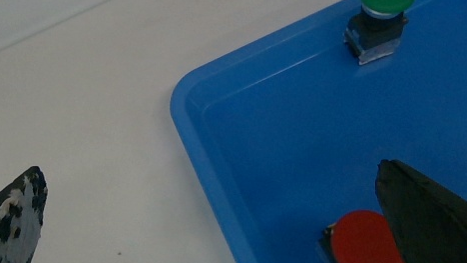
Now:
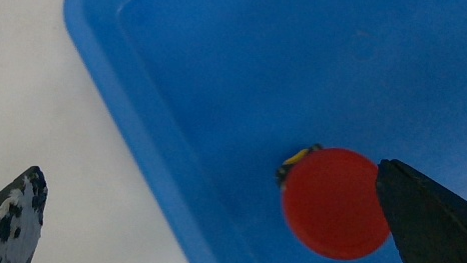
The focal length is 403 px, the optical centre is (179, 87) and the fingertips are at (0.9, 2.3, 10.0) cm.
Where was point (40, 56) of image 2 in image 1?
[139, 134]
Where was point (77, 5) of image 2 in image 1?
[181, 99]
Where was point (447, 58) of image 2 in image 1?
[444, 173]
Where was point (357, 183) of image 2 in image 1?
[384, 232]
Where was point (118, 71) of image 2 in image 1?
[206, 149]
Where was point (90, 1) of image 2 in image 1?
[190, 98]
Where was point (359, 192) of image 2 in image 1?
[385, 238]
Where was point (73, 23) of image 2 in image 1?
[176, 111]
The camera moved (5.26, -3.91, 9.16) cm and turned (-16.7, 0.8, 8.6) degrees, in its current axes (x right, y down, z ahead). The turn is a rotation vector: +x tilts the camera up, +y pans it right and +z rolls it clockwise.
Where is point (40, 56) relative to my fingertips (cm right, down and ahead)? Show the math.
Same point in image 1: (139, 134)
Lens distortion: small
Corrected for the turn = (139, 134) rotated by (16.7, -0.8, -8.6) degrees = (132, 22)
Parallax in x = 132 − 40 = 92 px
Pixels from centre = 132 − 179 = -47 px
Depth = (focal length × move right − pixels from centre × move ahead) ÷ parallax = (403 × 5.26 − (-47) × 9.16) ÷ 92 = (2119.78 − (-430.52)) ÷ 92 = 2550.3 ÷ 92 = 27.7 cm
Right of the camera = (x − centre x) × depth ÷ focal length = (40 − 179) × 27.7 ÷ 403 = -9.6 cm
Down from the camera = (y − centre y) × depth ÷ focal length = (56 − 87) × 27.7 ÷ 403 = -2.1 cm
From the fingertips = (right, down, depth) − fingertips = (-9.6, -2.1, 27.7) − (0.9, 2.3, 10.0) = (-10.5, -4.4, 17.7) cm
Between the fingers? no
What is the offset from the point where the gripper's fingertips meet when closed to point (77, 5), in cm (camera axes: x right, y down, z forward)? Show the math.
Same point in image 1: (181, 99)
Lens distortion: small
Corrected for the turn = (181, 99) rotated by (16.7, -0.8, -8.6) degrees = (168, -21)
Parallax in x = 168 − 77 = 91 px
Pixels from centre = 168 − 179 = -11 px
Depth = (focal length × move right − pixels from centre × move ahead) ÷ parallax = (403 × 5.26 − (-11) × 9.16) ÷ 91 = (2119.78 − (-100.76)) ÷ 91 = 2220.54 ÷ 91 = 24.4 cm
Right of the camera = (x − centre x) × depth ÷ focal length = (77 − 179) × 24.4 ÷ 403 = -6.2 cm
Down from the camera = (y − centre y) × depth ÷ focal length = (5 − 87) × 24.4 ÷ 403 = -5.0 cm
From the fingertips = (right, down, depth) − fingertips = (-6.2, -5.0, 24.4) − (0.9, 2.3, 10.0) = (-7.1, -7.3, 14.4) cm
Between the fingers? no
